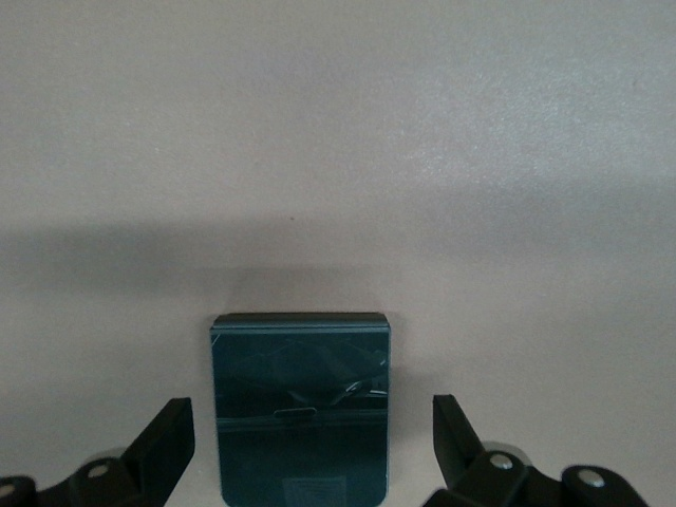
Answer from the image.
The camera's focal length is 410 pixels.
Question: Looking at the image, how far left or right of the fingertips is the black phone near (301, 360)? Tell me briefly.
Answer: From here, 0.004 meters left.

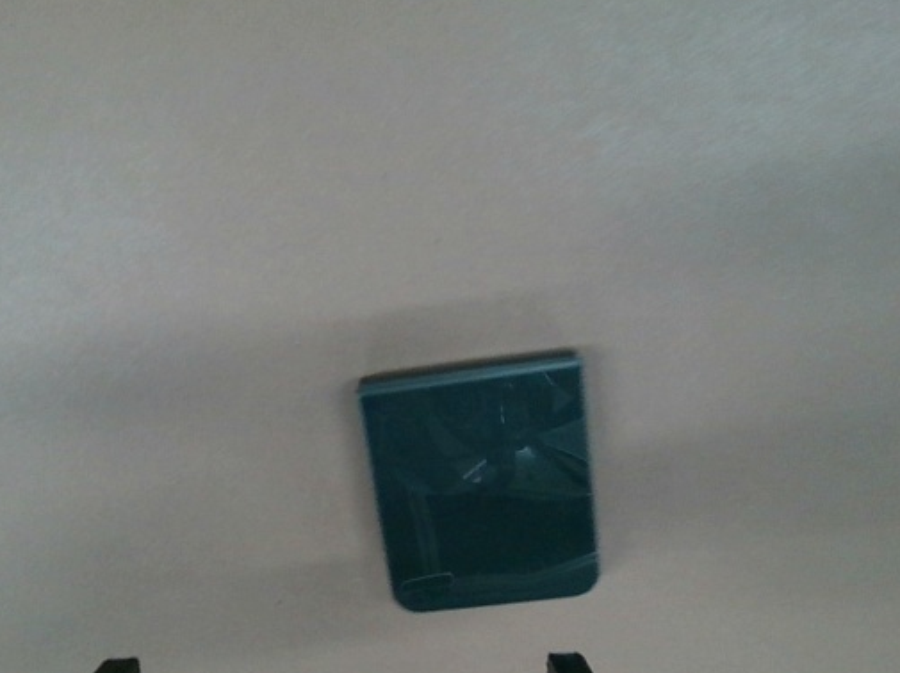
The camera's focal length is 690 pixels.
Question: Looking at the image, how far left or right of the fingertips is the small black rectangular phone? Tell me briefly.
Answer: From here, 0.041 meters right.

